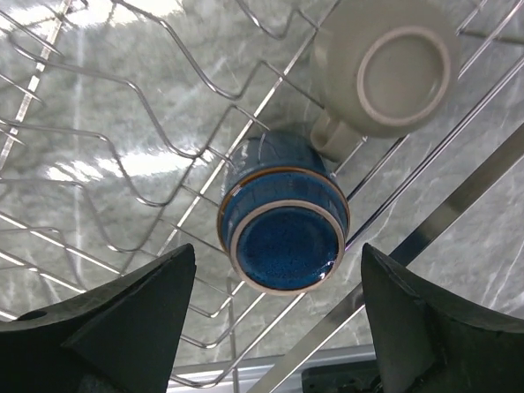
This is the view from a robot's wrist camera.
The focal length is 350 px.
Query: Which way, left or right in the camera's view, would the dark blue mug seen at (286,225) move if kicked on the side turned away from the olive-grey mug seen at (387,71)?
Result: Right
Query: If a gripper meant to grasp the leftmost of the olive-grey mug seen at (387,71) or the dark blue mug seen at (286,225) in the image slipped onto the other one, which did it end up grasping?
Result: The olive-grey mug
